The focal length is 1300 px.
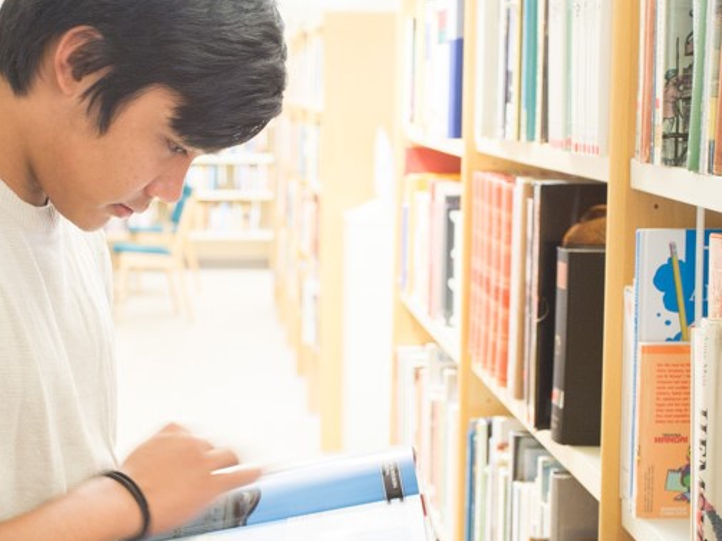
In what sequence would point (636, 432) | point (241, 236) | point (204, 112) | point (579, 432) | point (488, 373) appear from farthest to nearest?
point (241, 236)
point (488, 373)
point (579, 432)
point (636, 432)
point (204, 112)

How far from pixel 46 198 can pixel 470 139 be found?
1268 mm

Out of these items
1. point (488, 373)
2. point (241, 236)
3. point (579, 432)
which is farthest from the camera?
point (241, 236)

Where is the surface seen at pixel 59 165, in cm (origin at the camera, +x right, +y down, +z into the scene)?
(-25, -9, 108)

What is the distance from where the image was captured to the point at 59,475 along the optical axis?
3.56 ft

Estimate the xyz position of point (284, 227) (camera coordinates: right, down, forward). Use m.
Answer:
(-0.49, -0.28, 8.34)

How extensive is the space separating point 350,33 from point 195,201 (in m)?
5.80

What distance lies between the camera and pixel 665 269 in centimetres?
139

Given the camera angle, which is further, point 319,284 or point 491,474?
point 319,284

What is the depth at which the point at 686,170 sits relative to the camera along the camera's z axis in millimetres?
1282

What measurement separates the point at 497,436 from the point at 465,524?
0.95ft

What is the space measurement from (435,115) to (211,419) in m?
3.01

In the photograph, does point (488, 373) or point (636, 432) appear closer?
point (636, 432)

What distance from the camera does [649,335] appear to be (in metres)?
1.40

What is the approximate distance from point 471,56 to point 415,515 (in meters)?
1.20

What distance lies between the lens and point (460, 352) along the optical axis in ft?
7.51

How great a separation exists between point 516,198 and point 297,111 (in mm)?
5480

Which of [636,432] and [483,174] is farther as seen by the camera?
[483,174]

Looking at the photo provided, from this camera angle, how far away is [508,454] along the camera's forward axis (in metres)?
2.08

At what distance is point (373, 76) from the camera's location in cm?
485

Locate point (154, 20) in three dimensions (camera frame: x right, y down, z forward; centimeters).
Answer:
(-16, -20, 102)

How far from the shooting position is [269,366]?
22.0 feet

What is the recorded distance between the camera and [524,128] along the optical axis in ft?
6.34
